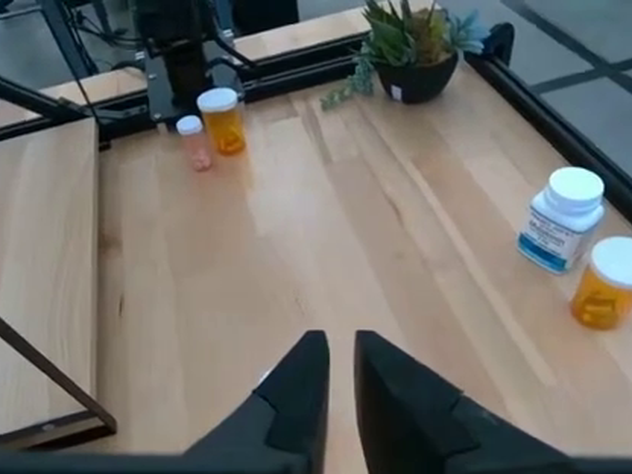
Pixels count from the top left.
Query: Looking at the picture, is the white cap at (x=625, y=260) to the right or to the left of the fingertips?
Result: right
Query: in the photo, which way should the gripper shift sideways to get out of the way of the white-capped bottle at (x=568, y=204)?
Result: left
